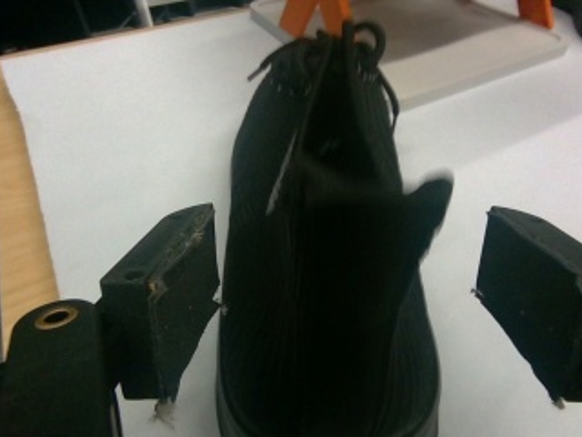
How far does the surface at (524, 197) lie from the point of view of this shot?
~23.8 cm.
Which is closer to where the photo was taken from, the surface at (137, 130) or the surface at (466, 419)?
The surface at (466, 419).
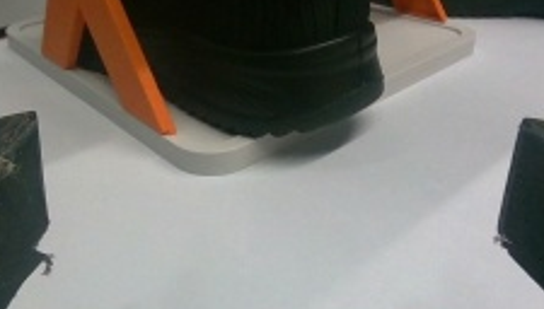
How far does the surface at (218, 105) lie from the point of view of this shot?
~24.4 cm.
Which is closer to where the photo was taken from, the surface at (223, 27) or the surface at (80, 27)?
The surface at (223, 27).
